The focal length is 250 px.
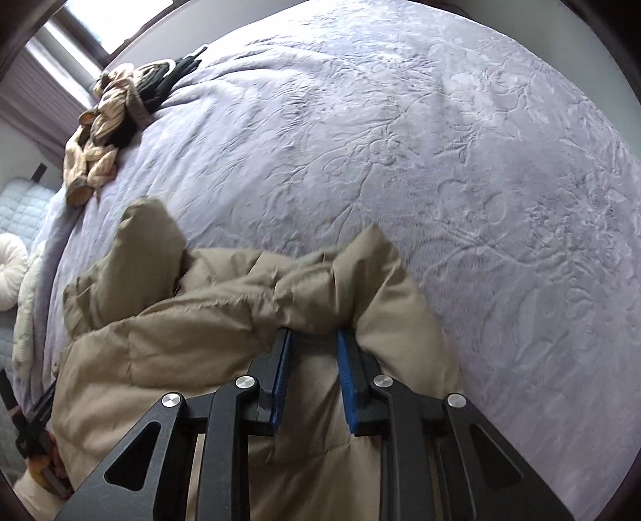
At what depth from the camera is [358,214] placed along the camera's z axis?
0.536 ft

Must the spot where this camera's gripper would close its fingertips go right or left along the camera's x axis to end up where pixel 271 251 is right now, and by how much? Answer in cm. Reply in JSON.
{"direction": "left", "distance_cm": 3.1}

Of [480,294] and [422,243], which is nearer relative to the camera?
[480,294]

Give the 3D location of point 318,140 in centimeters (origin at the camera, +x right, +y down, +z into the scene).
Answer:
(0.4, -12.2, 20.3)

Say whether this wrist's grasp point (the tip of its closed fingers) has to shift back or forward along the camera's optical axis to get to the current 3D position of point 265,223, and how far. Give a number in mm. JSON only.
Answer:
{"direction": "forward", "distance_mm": 57}

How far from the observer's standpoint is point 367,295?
0.110 m

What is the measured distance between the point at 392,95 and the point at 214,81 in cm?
38.2

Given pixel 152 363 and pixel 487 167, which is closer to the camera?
pixel 152 363

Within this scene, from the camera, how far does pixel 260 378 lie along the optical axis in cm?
8.0

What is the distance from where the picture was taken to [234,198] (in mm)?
208

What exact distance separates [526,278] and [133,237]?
0.863ft

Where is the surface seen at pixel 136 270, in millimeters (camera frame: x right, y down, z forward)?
(-129, -2, 148)

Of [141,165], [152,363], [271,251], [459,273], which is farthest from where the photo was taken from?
[141,165]

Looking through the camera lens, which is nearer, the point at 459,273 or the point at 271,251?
the point at 459,273

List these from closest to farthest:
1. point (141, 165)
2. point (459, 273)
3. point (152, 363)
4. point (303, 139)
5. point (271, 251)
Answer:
point (152, 363) < point (459, 273) < point (271, 251) < point (303, 139) < point (141, 165)

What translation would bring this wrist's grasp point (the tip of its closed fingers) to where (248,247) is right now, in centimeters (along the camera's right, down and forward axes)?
(-5.0, -5.7, 5.3)

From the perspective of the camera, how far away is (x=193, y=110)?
0.340m

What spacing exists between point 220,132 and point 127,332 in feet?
0.896

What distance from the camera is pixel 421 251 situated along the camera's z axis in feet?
0.461

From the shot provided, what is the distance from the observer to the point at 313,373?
0.392ft

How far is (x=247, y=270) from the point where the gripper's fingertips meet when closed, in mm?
70

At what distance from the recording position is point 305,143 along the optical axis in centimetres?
20.6

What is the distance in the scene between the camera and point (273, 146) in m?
0.219

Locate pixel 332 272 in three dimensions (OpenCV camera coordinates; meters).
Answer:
(0.009, -0.001, 0.113)

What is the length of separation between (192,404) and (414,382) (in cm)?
8.5

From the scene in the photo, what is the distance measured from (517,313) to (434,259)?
0.062 metres

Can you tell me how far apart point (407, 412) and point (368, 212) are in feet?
0.428
